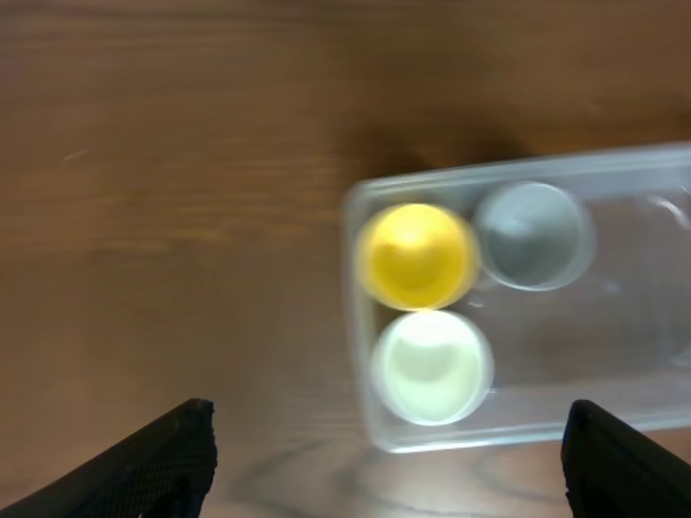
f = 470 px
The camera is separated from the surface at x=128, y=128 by 0.447 metres.
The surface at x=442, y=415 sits 0.314 metres from the camera.
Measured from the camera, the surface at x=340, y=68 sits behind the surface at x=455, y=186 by 0.108 metres.
